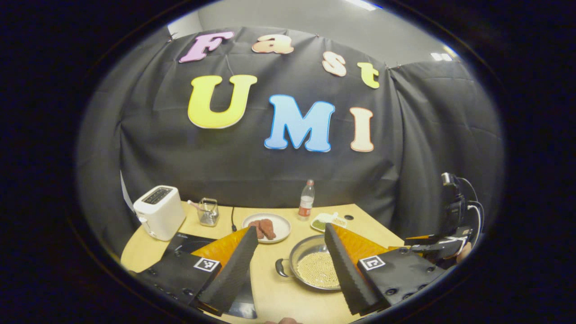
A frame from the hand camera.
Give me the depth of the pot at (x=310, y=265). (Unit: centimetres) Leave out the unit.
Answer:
36
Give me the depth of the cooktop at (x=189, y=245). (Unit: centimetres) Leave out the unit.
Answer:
32
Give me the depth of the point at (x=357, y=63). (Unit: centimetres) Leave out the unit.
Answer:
70
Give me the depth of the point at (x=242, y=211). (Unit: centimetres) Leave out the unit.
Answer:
69
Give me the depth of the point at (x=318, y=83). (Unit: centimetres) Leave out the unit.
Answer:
68
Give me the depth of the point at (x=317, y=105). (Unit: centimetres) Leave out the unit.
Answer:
70
